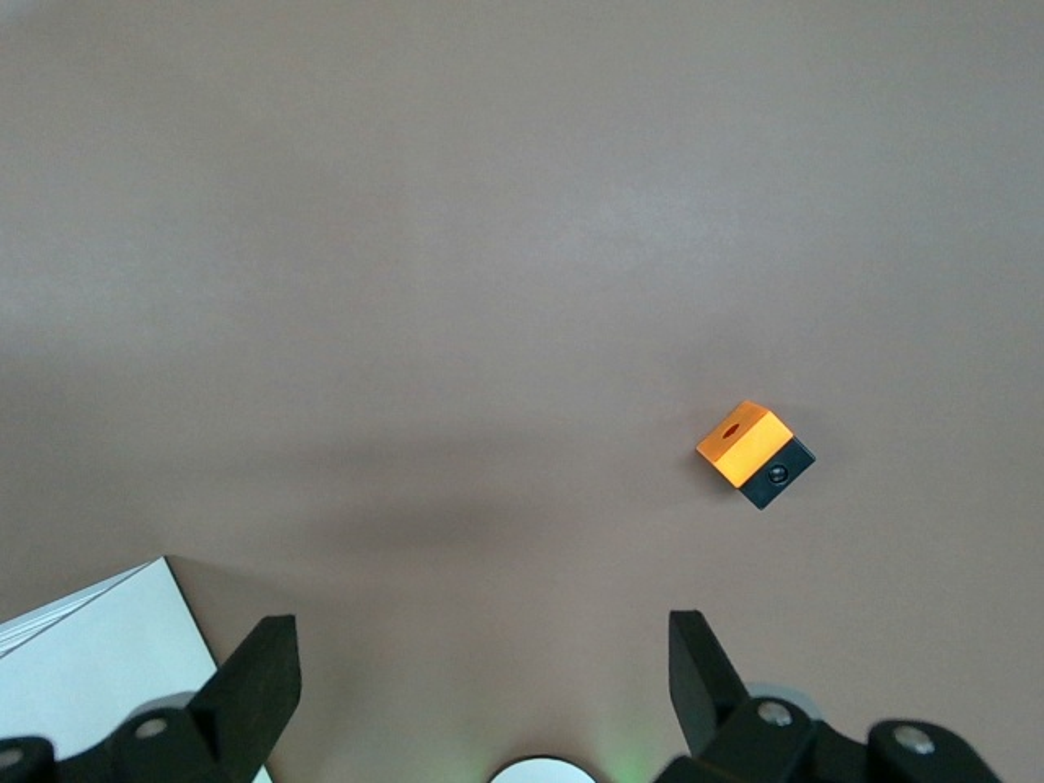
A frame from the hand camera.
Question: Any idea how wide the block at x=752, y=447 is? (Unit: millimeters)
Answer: ~90mm

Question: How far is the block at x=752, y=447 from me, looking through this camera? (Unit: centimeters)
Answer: ~58cm

